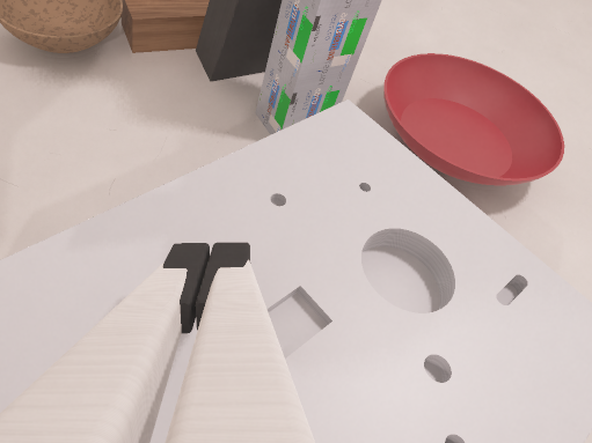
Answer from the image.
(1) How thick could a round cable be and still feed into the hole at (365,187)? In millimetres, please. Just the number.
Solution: 5
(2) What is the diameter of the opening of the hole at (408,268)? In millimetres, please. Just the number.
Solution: 37
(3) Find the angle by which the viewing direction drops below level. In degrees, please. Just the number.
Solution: 50
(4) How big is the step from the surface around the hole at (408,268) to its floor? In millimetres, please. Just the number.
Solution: 13
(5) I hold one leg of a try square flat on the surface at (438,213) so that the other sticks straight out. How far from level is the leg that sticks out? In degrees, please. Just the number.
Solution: 90
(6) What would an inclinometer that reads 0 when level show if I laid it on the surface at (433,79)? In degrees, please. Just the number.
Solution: 47
